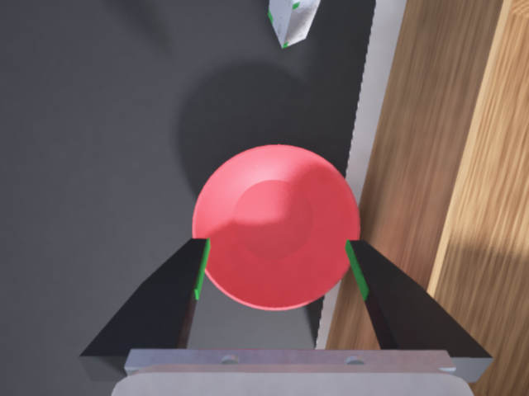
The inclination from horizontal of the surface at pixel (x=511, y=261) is 0 deg.
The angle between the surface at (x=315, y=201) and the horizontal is 34 deg.
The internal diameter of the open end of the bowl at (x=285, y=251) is 10.3 cm.
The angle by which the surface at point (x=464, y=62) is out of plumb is 0 deg.
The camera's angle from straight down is 6 deg.
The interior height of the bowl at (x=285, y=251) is 3.6 cm.
